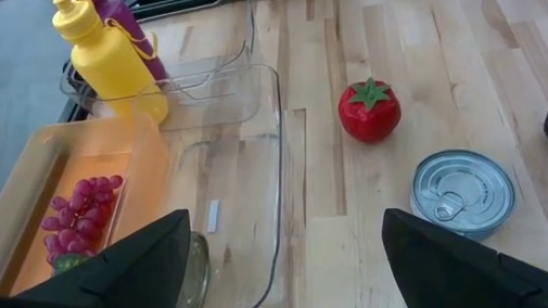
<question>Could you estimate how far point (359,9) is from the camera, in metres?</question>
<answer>~0.558m.</answer>
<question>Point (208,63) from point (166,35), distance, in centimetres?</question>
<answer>~13.6cm.</answer>
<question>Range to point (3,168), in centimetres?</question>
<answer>~186.2cm.</answer>
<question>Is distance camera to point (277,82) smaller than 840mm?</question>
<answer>Yes.</answer>
